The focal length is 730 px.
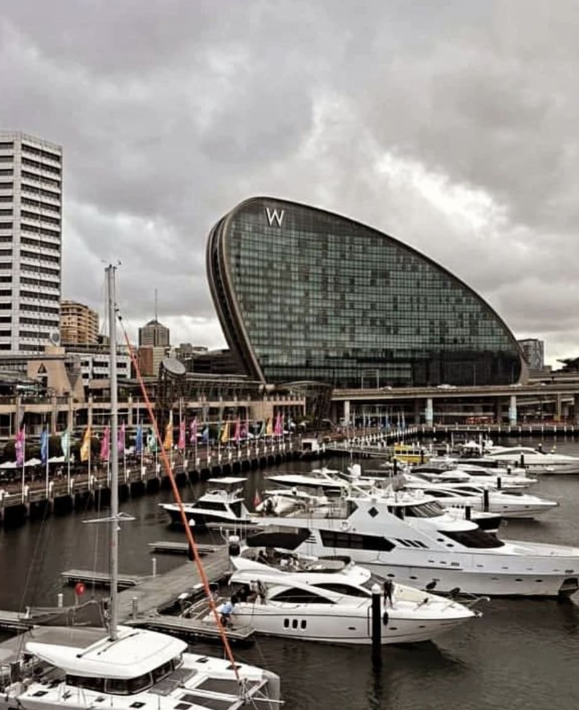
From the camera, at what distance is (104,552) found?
48.3 metres

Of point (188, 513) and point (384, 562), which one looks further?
point (188, 513)

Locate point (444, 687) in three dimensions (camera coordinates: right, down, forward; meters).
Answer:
(5.55, 11.92, 25.92)

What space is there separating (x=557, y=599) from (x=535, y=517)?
1091 inches

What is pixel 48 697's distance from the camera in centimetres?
2074

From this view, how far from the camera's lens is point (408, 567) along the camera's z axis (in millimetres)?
37056

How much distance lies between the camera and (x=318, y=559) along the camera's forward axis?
123 ft

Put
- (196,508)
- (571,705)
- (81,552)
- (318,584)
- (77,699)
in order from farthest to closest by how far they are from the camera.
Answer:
(196,508)
(81,552)
(318,584)
(571,705)
(77,699)

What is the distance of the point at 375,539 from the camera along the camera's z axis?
38.0m

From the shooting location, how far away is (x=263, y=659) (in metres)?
27.8

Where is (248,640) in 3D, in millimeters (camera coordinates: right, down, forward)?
(-1657, 11506, 29188)

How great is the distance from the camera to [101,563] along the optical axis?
146ft

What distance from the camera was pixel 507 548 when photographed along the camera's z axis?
122ft

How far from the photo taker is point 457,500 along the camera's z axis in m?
59.7

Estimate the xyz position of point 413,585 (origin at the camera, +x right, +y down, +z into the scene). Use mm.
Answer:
(6268, 11710, 36850)

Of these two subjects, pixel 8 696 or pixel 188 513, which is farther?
pixel 188 513

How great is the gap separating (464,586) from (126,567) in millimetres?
20507

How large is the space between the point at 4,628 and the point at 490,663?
65.0 feet

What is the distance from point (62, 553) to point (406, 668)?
2761cm

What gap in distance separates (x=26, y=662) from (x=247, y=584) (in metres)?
12.0

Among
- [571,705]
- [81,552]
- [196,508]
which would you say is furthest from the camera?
[196,508]

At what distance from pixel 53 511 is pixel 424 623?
4077 cm

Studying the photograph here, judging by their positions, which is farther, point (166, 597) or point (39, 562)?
point (39, 562)
